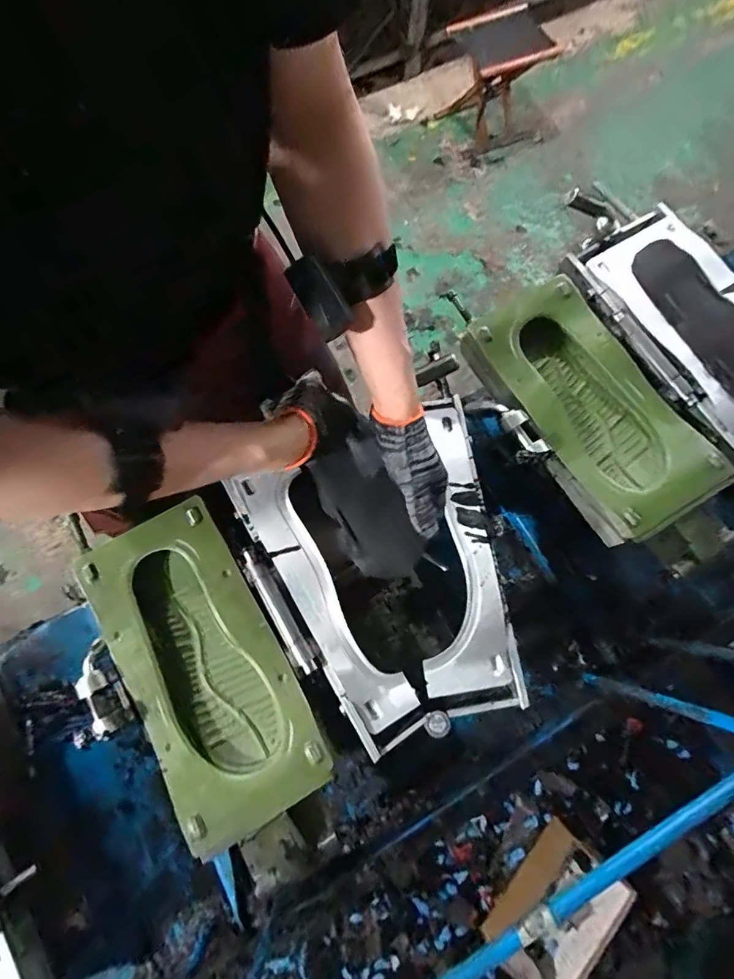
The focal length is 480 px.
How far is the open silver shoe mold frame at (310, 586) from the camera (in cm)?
59.3
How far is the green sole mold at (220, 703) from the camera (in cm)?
55.5
